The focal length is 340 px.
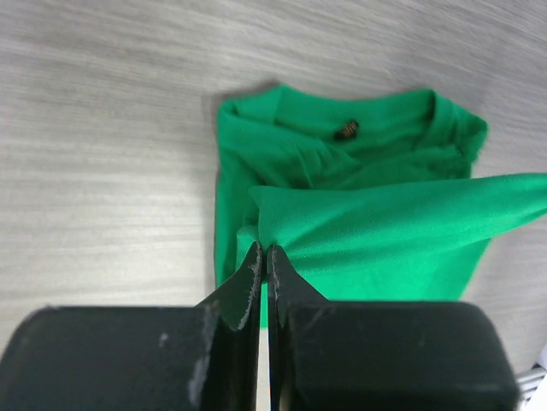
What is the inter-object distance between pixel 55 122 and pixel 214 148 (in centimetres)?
9.0

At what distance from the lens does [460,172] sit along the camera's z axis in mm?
300

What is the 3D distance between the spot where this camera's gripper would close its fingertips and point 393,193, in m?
0.080

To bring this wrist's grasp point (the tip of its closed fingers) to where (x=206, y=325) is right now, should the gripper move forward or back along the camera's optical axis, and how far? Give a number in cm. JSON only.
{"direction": "back", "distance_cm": 11.6}

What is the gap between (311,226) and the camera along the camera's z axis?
15.7cm

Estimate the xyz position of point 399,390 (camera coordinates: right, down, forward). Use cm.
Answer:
(1.1, 1.6, 2.9)

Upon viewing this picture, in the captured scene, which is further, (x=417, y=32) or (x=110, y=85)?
(x=417, y=32)

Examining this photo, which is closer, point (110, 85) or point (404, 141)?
point (110, 85)

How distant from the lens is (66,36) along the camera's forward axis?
17.0 cm

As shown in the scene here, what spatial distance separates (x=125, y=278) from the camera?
0.777 ft

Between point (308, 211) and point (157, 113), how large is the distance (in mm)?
112

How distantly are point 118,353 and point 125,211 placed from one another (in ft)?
0.670

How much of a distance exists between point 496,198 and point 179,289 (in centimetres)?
23.4

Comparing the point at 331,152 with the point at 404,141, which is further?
the point at 404,141

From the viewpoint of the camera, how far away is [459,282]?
1.194ft

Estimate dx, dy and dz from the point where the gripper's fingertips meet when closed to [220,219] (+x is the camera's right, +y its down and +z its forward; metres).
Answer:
(-0.035, -0.009, 0.092)

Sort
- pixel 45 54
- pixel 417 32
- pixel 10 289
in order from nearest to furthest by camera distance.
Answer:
pixel 45 54 < pixel 10 289 < pixel 417 32

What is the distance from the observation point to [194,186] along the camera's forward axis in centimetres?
22.8

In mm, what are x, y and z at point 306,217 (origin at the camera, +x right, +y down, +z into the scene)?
(15, 4, 155)

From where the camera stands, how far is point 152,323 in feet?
0.108

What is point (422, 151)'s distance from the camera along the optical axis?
277mm

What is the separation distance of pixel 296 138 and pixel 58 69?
14.2cm

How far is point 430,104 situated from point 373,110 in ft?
0.171

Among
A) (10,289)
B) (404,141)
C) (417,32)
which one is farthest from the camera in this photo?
(404,141)

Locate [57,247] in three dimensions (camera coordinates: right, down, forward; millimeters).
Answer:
(-137, 25, 210)

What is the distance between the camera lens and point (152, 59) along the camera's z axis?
0.188 m

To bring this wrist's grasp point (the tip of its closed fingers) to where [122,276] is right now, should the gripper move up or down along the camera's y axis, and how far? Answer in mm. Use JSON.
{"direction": "down", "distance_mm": 31}
